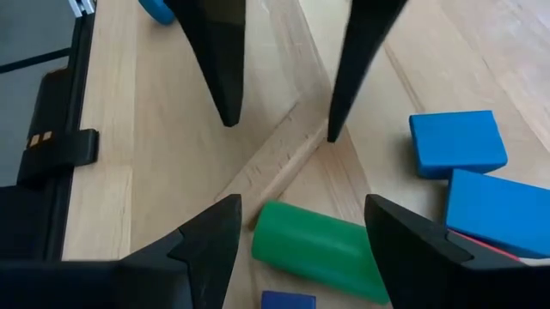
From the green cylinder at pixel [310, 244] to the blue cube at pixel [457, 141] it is 0.09 meters.
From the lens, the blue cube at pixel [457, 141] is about 0.13 meters away.
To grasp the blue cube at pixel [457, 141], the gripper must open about 0.04 meters.
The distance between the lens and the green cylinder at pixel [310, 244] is 0.12 meters.
